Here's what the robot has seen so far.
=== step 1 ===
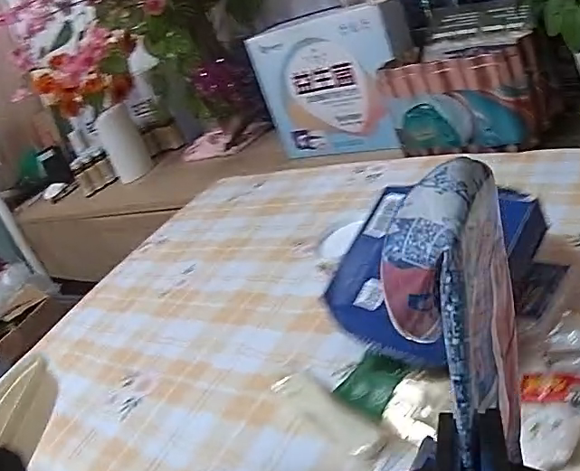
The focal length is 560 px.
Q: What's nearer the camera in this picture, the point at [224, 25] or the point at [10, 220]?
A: point at [224, 25]
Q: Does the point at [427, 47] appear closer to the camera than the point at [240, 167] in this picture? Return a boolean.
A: True
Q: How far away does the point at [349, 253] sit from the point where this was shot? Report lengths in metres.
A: 0.45
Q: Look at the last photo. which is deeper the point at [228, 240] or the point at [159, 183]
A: point at [159, 183]
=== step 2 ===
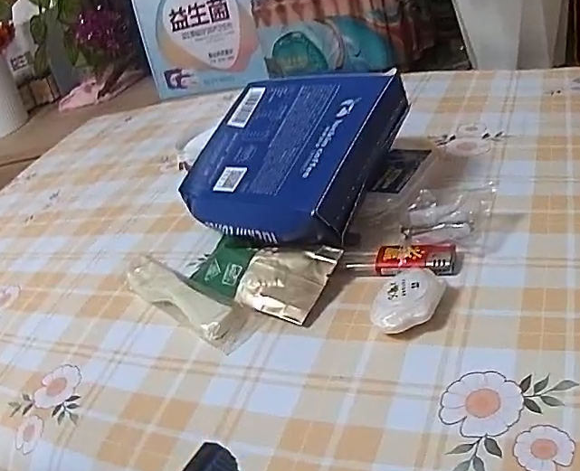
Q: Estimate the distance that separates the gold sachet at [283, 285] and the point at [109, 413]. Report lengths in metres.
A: 0.13
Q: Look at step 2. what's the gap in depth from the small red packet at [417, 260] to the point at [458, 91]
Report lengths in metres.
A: 0.25
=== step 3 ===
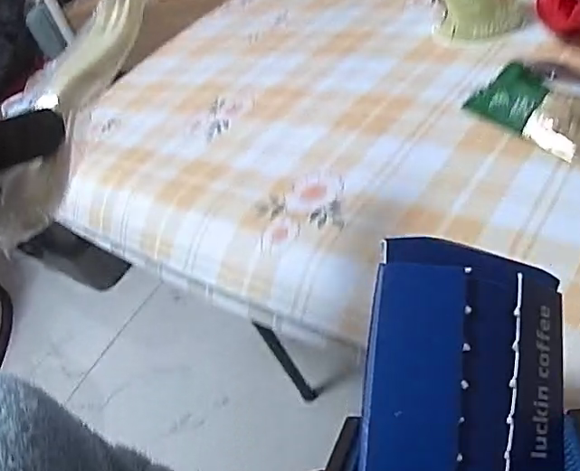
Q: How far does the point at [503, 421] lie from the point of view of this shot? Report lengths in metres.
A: 0.10
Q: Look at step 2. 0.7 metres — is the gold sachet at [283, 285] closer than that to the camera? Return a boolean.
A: True
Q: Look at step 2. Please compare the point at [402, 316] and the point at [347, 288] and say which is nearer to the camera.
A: point at [402, 316]
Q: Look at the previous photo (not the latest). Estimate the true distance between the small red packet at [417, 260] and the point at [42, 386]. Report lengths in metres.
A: 0.26
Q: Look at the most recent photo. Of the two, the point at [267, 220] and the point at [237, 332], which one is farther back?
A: point at [237, 332]
